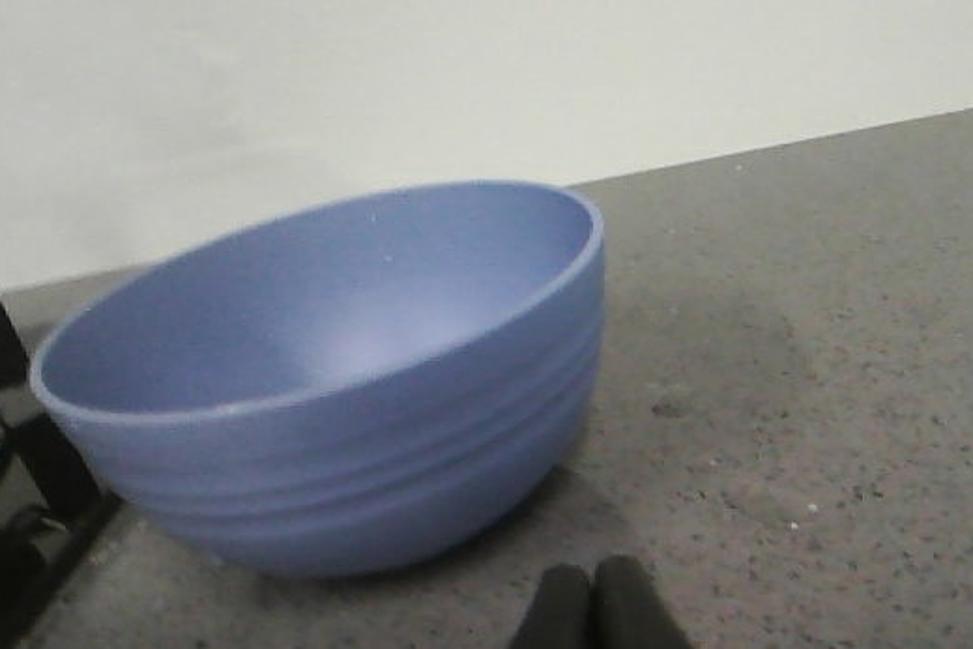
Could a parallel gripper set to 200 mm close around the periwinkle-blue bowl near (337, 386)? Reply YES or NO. YES.
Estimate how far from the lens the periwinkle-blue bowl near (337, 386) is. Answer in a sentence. Measured from the camera, the periwinkle-blue bowl near (337, 386) is 181 mm away.
